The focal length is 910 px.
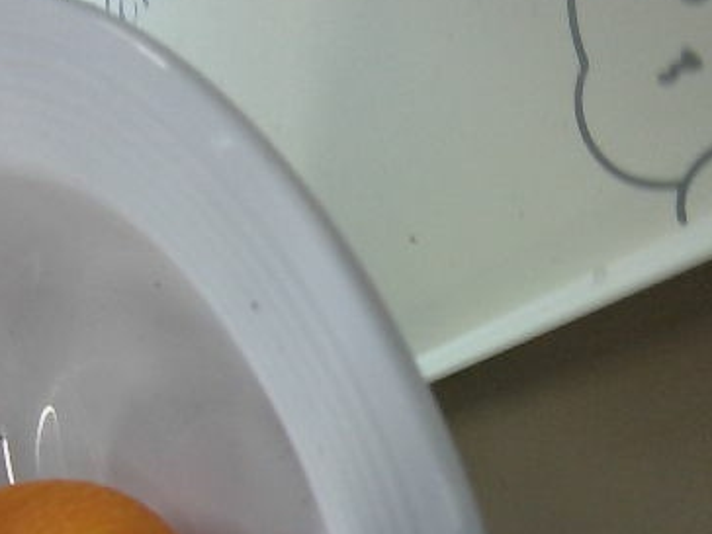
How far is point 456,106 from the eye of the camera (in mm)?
274

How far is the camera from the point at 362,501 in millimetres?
113

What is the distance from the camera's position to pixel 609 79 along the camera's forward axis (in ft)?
0.791

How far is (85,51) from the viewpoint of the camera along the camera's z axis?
0.134 metres

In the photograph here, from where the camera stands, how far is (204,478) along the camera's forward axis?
183 millimetres

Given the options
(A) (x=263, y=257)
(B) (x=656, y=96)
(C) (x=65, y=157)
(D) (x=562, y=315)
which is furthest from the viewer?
(D) (x=562, y=315)

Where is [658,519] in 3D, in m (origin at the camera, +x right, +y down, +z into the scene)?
(0.082, 0.069, 0.246)

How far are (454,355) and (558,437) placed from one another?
0.132 ft

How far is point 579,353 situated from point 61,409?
5.54 inches

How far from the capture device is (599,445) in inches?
10.09

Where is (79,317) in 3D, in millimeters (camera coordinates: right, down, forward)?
(-58, 11, 188)

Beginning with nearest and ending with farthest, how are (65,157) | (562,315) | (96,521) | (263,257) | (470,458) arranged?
(263,257) → (65,157) → (96,521) → (562,315) → (470,458)

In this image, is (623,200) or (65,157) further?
(623,200)

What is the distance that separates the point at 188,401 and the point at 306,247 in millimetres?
75

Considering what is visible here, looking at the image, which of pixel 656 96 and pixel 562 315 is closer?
pixel 656 96

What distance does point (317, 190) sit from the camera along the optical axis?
0.319 m

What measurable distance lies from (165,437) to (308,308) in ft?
0.276

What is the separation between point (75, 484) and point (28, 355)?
3.8 cm

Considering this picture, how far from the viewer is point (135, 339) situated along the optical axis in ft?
0.597

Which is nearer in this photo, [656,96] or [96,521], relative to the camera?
[96,521]

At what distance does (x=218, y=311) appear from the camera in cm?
12.6

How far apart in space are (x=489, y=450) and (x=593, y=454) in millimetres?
35

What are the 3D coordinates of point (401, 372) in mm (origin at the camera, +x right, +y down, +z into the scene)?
(6, 13, 111)
